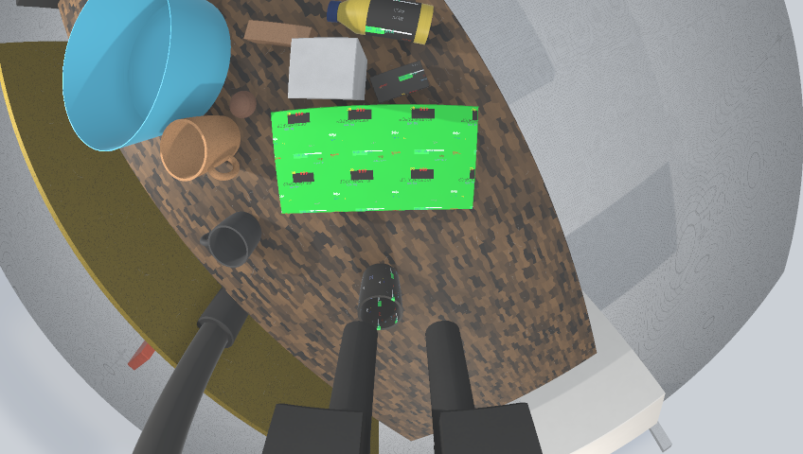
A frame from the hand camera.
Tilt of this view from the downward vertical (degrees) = 23
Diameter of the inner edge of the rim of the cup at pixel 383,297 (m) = 0.059
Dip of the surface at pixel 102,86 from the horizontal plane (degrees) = 89
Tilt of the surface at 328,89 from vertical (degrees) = 90
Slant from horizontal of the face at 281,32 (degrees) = 0
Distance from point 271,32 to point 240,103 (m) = 0.103
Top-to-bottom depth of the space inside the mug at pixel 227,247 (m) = 0.062
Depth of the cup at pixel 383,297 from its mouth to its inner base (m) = 0.085
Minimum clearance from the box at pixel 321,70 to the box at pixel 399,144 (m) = 0.006
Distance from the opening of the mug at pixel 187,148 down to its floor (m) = 0.104
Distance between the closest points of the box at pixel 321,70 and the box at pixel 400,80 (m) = 0.007
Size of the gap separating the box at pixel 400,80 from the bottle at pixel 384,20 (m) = 0.025
